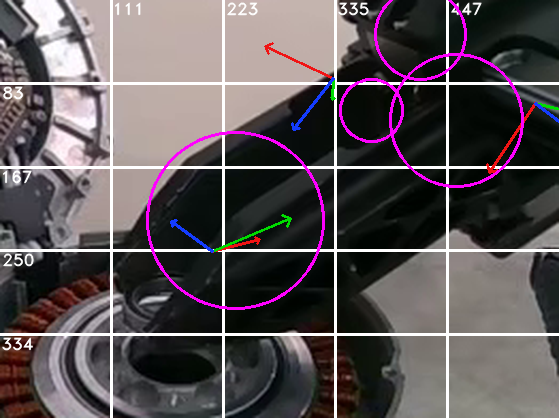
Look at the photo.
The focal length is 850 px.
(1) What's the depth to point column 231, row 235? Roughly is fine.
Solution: About 15 centimeters.
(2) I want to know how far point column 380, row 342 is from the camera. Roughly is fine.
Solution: About 18 centimeters.
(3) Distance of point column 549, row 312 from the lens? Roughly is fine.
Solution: About 10 centimeters.
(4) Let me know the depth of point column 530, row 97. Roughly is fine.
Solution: About 14 centimeters.
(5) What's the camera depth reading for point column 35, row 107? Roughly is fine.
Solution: About 20 centimeters.
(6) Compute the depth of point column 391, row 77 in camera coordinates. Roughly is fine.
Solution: About 17 centimeters.
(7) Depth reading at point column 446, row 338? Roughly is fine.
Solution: About 23 centimeters.
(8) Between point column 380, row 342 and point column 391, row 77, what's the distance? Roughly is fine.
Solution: About 5 centimeters.
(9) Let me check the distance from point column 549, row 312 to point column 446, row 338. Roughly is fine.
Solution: About 12 centimeters.
